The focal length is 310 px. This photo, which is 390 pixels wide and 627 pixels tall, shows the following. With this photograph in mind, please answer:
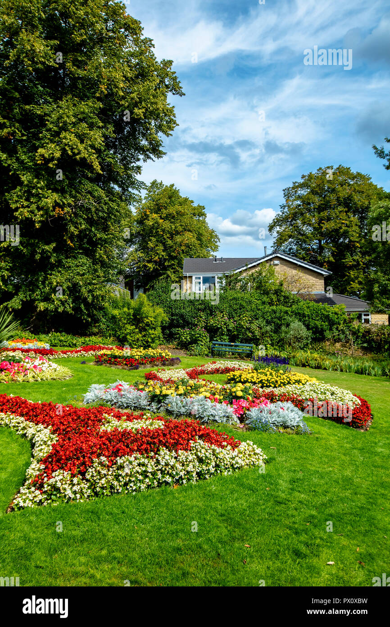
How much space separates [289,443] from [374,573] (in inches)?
107

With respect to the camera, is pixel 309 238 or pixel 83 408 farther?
pixel 309 238

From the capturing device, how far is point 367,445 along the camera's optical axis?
18.3 ft

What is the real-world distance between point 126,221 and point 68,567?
18857 millimetres

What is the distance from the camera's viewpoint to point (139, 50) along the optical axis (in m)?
16.8

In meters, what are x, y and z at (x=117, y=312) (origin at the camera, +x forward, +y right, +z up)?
(13.72, -3.43, 0.03)

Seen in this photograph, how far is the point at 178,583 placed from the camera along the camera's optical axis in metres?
2.64

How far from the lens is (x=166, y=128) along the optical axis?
1866cm

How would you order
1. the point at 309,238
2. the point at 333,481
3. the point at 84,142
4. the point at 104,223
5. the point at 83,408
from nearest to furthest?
the point at 333,481 → the point at 83,408 → the point at 84,142 → the point at 104,223 → the point at 309,238

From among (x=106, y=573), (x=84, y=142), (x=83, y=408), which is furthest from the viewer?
(x=84, y=142)

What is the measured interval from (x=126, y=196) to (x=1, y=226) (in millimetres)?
7846

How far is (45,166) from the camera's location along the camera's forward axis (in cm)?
1430

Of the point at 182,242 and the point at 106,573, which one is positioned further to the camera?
the point at 182,242

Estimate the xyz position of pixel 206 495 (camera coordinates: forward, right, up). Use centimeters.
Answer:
(396, 14, -233)

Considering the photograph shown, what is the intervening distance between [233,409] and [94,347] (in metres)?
9.50

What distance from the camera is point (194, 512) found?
3607 millimetres

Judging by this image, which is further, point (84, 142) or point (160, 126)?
point (160, 126)

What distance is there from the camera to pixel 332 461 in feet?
16.3

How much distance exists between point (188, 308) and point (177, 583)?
14099 mm

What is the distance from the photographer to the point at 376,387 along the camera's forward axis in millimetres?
9867

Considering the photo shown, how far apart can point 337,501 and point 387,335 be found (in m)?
12.8

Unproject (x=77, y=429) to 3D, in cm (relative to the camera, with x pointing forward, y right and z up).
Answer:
(497, -189, -187)

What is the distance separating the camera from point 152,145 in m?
19.3
